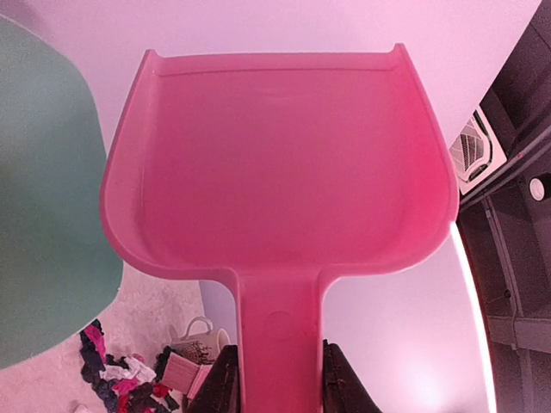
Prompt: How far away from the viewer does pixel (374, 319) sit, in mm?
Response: 955

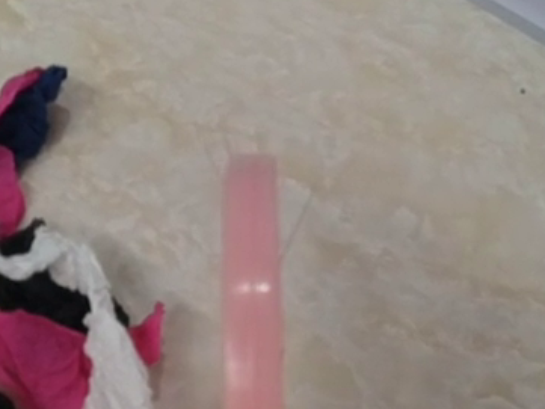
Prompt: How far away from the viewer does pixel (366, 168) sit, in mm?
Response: 407

